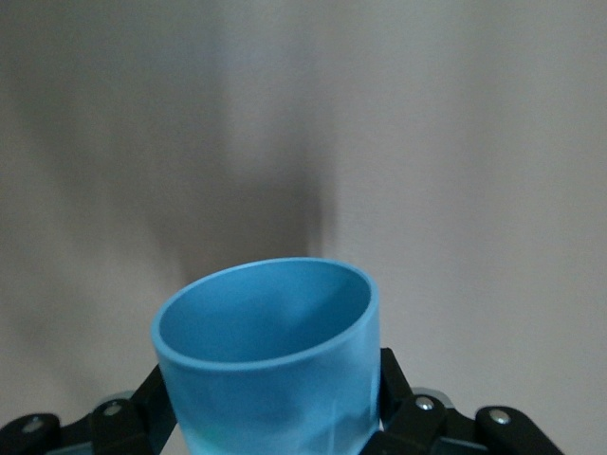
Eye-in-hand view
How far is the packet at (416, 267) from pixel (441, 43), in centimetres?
I can't find the packet in this picture.
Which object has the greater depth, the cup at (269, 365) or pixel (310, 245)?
pixel (310, 245)
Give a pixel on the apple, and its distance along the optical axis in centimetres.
I can't tell, because I don't see any apple.
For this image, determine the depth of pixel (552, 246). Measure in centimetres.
about 23.3 cm
